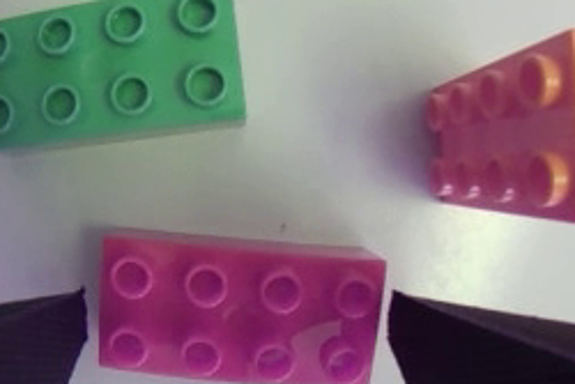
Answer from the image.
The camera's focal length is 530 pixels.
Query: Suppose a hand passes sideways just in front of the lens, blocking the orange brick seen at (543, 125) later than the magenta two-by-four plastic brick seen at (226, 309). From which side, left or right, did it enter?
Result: Left.
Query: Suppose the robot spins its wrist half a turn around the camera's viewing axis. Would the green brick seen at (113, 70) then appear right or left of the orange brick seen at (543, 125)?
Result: Right.
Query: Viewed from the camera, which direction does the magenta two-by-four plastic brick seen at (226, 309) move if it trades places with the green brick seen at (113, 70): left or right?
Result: Left.
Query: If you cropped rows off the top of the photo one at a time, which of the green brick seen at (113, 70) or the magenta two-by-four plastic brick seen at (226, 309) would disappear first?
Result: The green brick.
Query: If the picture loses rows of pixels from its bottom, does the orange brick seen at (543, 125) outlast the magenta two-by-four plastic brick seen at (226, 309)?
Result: Yes.
